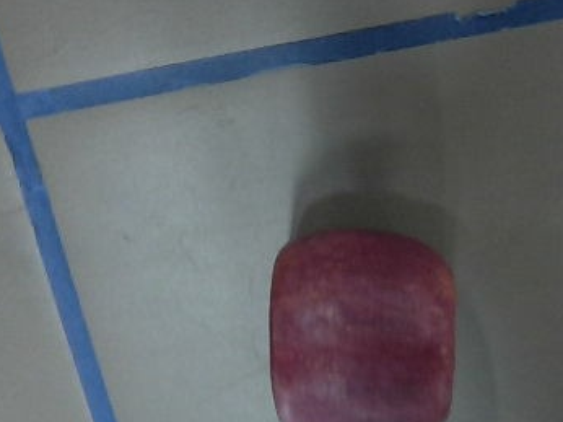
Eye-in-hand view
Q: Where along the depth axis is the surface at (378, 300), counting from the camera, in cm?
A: 25.0 centimeters.
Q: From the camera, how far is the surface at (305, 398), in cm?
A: 25.2 centimeters.
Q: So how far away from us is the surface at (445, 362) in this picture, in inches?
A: 9.9 inches.
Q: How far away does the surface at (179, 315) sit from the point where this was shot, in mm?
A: 322 millimeters.
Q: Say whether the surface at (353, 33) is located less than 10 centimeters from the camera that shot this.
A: No.
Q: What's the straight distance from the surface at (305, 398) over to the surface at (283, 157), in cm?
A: 9.6 centimeters.
